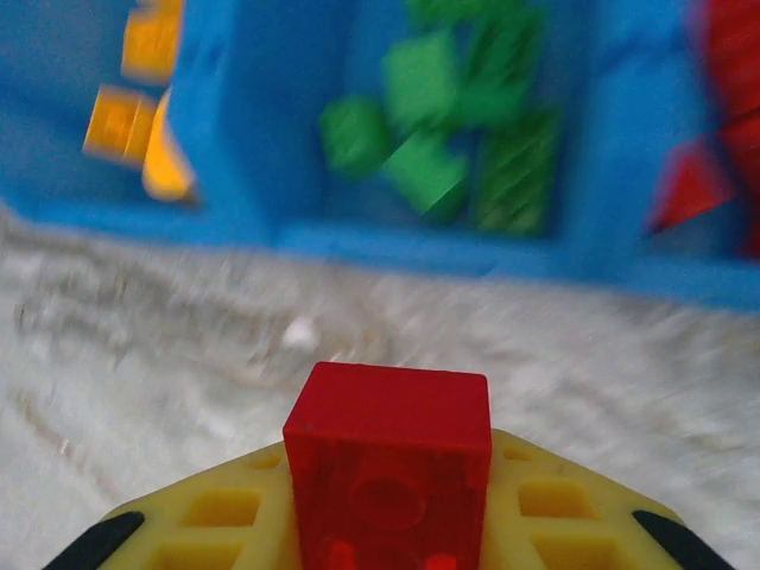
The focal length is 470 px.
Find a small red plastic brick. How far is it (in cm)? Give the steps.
Location: (388, 444)
Edge pixels: (290, 466), (488, 466)
Apparent size = 488 - 290 = 198 px
Physical size: about 3.0 cm
Depth = focal length * physical size / apparent size = 470 * 3.0 / 198 = 7.1 cm
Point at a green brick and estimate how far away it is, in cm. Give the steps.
Location: (352, 124)
Edge pixels: (343, 98), (366, 173)
Apparent size = sqrt((366 - 343)^2 + (173 - 98)^2) = 78 px
Physical size: about 4.1 cm
Depth = focal length * physical size / apparent size = 470 * 4.1 / 78 = 24.7 cm
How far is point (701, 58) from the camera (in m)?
0.218
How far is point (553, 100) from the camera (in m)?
0.244
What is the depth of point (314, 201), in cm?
25.9
